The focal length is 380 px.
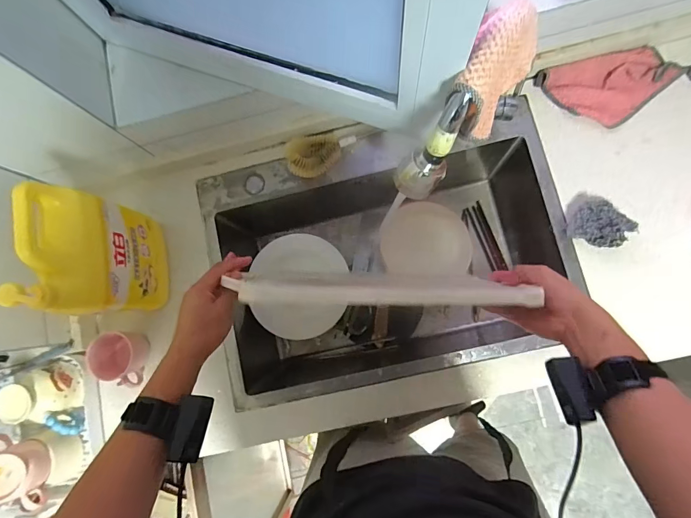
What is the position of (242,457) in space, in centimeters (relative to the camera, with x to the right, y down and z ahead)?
(-37.7, 72.8, 140.0)

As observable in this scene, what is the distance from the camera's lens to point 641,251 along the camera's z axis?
0.651m

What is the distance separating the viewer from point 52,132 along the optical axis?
2.059ft

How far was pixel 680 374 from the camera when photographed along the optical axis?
106.1cm

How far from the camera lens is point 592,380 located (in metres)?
0.415

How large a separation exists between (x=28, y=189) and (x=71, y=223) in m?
0.063

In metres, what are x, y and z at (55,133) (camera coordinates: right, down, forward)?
(-0.481, -0.208, 0.633)

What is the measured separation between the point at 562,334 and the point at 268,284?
53.6 centimetres

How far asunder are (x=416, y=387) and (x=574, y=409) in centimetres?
34.2

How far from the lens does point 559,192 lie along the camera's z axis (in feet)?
2.243

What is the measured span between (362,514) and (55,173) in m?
0.741

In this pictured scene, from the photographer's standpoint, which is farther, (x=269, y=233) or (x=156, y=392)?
(x=269, y=233)

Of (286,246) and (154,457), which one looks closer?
(154,457)

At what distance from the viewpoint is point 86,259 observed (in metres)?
0.541

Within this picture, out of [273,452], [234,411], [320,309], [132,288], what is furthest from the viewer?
[273,452]

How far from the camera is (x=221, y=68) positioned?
0.561 metres

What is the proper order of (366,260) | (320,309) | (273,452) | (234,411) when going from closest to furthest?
(234,411), (320,309), (366,260), (273,452)

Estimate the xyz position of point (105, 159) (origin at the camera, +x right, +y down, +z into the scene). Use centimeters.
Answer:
(-44.8, -18.6, 71.1)

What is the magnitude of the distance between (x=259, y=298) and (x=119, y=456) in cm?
40.7

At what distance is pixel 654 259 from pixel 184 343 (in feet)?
2.500

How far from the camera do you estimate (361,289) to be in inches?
30.85

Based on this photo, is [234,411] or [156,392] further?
[234,411]

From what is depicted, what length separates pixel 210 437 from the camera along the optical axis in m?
0.673
